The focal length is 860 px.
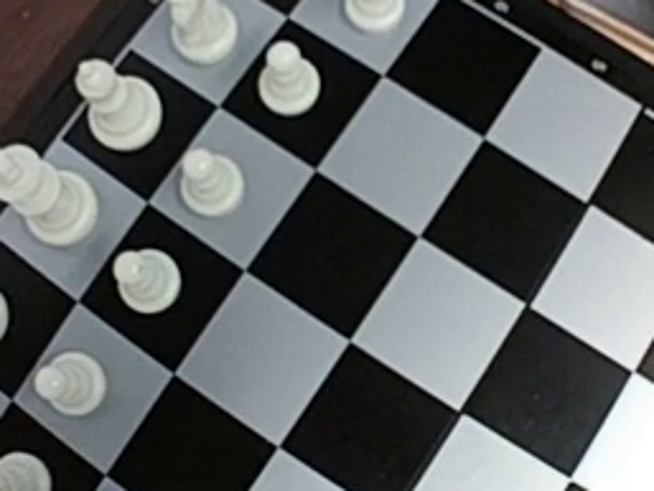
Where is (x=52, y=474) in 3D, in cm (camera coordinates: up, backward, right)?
(-5.9, -20.7, -7.0)

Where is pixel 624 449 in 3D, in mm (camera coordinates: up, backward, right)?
(-52, -202, 73)

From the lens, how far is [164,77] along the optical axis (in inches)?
8.90

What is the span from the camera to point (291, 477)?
0.671 ft

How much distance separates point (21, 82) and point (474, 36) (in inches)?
5.32

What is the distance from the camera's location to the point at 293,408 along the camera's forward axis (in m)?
0.208

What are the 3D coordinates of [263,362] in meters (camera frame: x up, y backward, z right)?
(-0.029, -0.210, -0.016)

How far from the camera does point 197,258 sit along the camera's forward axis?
0.708 feet

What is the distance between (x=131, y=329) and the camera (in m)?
0.213

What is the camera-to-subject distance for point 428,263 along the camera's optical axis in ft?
0.700

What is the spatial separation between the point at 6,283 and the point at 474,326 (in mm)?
122

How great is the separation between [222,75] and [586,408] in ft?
0.421

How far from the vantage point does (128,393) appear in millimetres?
210

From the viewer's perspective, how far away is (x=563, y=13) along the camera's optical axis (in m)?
0.228

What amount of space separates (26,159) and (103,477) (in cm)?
8.1

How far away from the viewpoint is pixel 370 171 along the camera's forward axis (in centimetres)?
21.9

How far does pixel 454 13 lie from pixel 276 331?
98 mm

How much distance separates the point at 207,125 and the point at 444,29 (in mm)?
69
